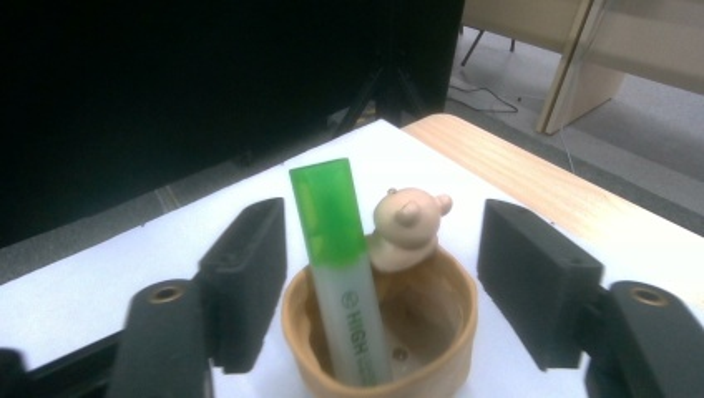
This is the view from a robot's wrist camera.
Operator: How far does the camera sit from the green highlighter at pixel (x=337, y=266)?
Robot: 0.145 m.
Operator: What's the distance to the wooden cup at pixel (x=432, y=330) from the camera position?
Robot: 0.173 m.
Operator: If I'm looking through this camera, how far away is the surface at (x=505, y=108)?
Robot: 1.698 m.
Operator: Which one is more distant from the lens: the surface at (x=327, y=111) or the surface at (x=205, y=123)?
Robot: The surface at (x=327, y=111).
Operator: How much more distant than the surface at (x=226, y=45) is the surface at (x=641, y=163)?
Robot: 0.371 m.
